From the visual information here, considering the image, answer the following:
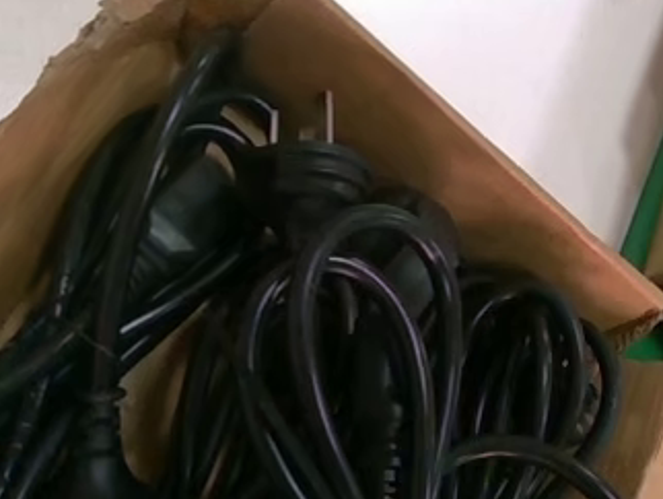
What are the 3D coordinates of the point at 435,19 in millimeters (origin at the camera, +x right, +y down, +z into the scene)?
(43, -95, 333)

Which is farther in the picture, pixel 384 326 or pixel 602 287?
pixel 602 287

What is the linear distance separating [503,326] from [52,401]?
0.455 feet

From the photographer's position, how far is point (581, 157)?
1.174 ft

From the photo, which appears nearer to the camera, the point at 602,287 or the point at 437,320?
the point at 437,320

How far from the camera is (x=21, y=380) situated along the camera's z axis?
0.654 feet

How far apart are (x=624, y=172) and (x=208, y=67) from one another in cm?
22.1

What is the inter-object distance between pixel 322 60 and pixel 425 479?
0.418 feet

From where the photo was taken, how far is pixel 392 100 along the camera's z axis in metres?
0.247

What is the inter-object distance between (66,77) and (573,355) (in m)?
0.169

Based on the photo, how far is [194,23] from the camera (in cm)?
24.4

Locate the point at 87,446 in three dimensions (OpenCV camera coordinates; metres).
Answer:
(-0.060, 0.048, 0.201)

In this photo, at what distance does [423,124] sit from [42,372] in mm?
130

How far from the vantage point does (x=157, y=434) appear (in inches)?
9.37

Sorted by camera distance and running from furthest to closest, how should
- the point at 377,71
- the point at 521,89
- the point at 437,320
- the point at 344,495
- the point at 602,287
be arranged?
the point at 521,89
the point at 602,287
the point at 377,71
the point at 437,320
the point at 344,495

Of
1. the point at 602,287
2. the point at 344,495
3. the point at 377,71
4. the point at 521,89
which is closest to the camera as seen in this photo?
the point at 344,495

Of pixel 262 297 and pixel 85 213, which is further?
pixel 85 213

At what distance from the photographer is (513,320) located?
261mm

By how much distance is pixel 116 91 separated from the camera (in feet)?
0.768

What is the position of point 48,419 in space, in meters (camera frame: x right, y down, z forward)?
(-0.071, 0.043, 0.206)

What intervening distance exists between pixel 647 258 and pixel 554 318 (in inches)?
4.22

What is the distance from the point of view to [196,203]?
0.234m

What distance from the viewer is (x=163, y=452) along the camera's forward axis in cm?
23.7
